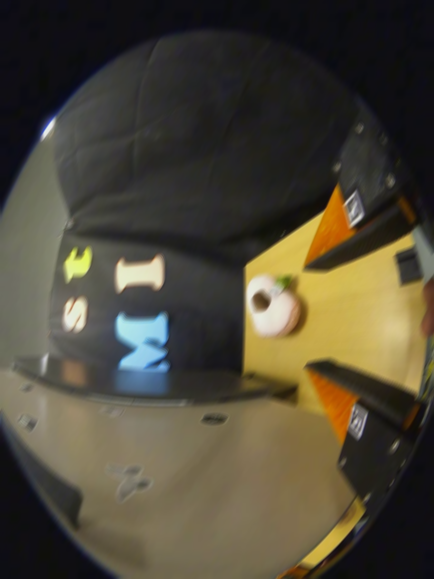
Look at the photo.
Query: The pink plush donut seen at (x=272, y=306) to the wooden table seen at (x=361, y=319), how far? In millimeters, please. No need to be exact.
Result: 254 millimetres
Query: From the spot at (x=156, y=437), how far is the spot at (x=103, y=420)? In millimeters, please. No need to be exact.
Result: 99 millimetres
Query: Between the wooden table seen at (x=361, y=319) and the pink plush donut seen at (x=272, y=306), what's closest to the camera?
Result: the wooden table
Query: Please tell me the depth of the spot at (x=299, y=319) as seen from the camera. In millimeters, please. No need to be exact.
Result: 469 millimetres
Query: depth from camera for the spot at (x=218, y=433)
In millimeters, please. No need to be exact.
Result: 195 millimetres
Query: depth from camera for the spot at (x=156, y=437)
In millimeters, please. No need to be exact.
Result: 168 millimetres
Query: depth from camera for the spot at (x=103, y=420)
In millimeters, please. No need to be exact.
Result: 173 millimetres
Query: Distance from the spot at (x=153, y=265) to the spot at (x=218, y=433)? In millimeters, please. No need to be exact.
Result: 801 millimetres
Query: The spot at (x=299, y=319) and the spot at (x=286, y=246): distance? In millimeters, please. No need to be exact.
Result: 237 millimetres
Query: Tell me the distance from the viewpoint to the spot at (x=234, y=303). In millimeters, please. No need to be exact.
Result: 868 millimetres
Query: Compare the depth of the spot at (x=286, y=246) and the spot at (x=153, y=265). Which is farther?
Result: the spot at (x=153, y=265)
